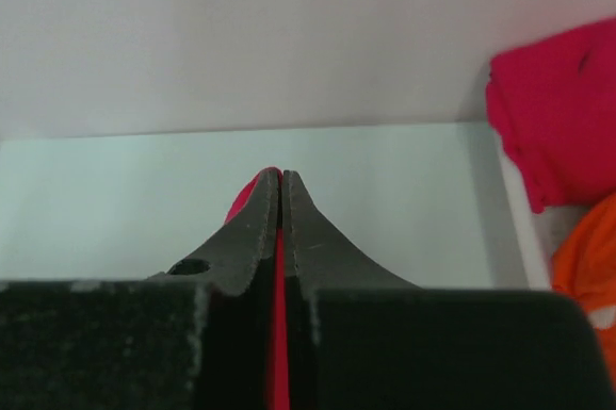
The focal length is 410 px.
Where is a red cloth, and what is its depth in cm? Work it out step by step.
Pixel: (550, 91)
Endpoints: (550, 37), (550, 205)
Size in pixels = 205 - 37 = 168 px
Real size ≈ 17.2 cm
Distance from the camera = focal length × real size / size in pixels = 410 × 17.2 / 168 = 42.0 cm
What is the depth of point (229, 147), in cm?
61.0
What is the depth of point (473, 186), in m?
0.524
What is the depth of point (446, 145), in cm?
54.6
